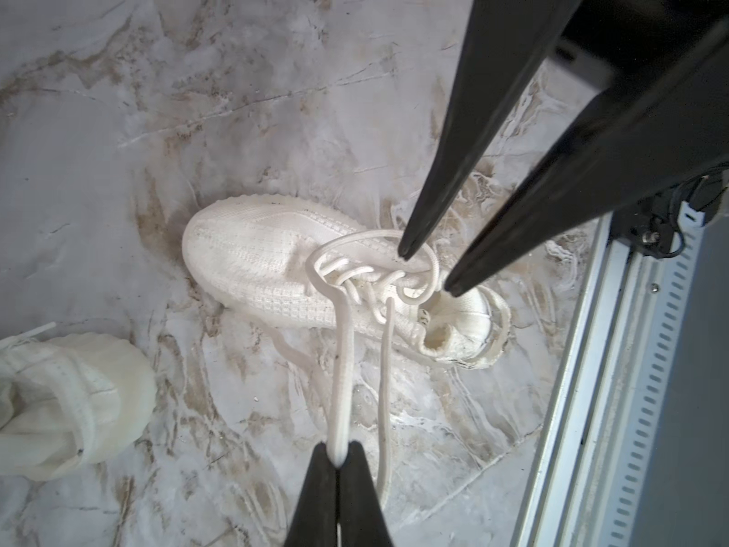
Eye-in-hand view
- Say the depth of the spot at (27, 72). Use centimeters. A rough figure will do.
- Estimated at 20cm.
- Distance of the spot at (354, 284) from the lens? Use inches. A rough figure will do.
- 8in from the camera.
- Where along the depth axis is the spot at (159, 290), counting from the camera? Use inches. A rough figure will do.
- Close to 8in.
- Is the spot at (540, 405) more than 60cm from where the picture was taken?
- no
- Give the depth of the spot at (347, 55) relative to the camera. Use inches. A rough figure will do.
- Approximately 11in.
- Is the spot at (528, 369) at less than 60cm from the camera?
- yes
